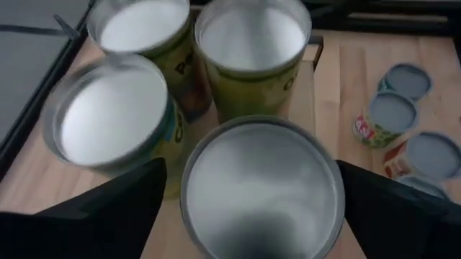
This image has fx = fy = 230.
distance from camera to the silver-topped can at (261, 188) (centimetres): 9.3
